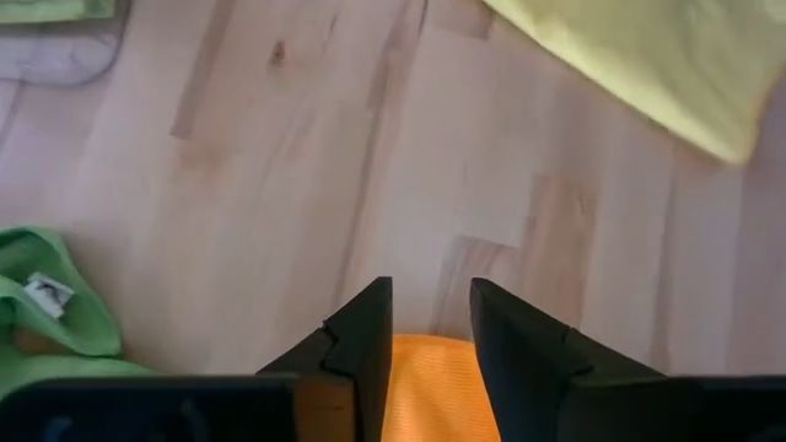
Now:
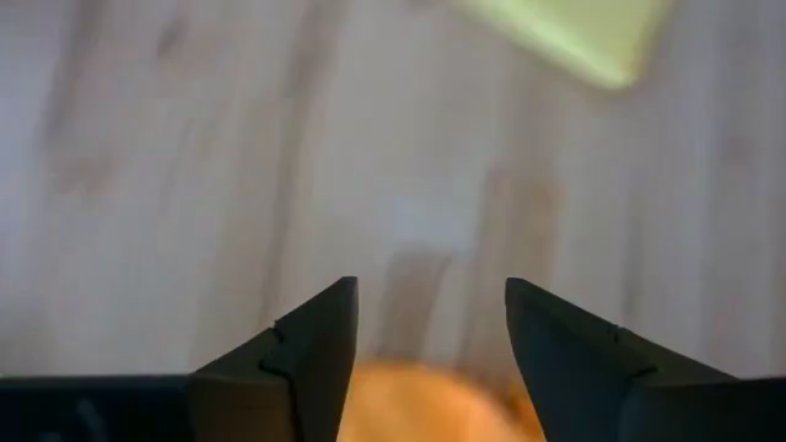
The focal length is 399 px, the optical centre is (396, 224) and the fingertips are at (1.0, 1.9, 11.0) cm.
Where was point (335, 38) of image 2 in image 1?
[413, 60]
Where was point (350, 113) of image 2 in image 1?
[421, 123]
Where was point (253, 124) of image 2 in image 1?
[339, 129]
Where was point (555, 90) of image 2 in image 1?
[598, 108]
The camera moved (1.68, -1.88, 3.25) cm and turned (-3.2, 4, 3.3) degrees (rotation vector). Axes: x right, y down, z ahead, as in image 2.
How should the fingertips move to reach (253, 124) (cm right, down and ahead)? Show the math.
Match in image 1: (339, 129)
Lens distortion: small
With the camera's turn undone = (339, 129) rotated by (3.2, -4, -3.3) degrees = (303, 108)
Disparity in x = 303 − 253 = 50 px
Pixels from centre = 303 − 396 = -93 px
Depth = (focal length × move right − pixels from centre × move ahead) ÷ disparity = (399 × 1.68 − (-93) × 3.25) ÷ 50 = (670.32 − (-302.25)) ÷ 50 = 972.57 ÷ 50 = 19.5 cm
Right of the camera = (x − centre x) × depth ÷ focal length = (253 − 396) × 19.5 ÷ 399 = -7.0 cm
Down from the camera = (y − centre y) × depth ÷ focal length = (124 − 224) × 19.5 ÷ 399 = -4.9 cm
From the fingertips = (right, down, depth) − fingertips = (-7.0, -4.9, 19.5) − (1.0, 1.9, 11.0) = (-8.0, -6.8, 8.5) cm
Would closing now pinch that exact spot? no
